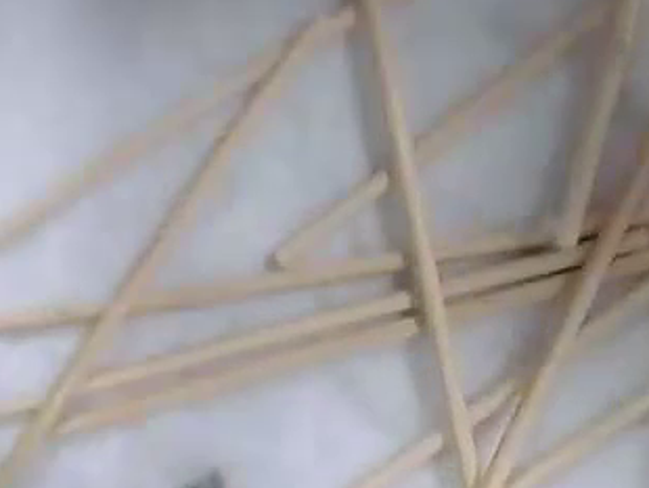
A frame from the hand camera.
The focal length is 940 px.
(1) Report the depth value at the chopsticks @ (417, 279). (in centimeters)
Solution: 25.7 cm.
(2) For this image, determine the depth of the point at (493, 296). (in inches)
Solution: 10.0 in.
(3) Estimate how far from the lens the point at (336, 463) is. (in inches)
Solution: 10.2 in.
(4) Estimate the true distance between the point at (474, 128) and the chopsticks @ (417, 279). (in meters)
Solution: 0.042 m.
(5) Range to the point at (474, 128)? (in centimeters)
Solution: 25.5 cm.
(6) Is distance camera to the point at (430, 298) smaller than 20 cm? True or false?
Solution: False.
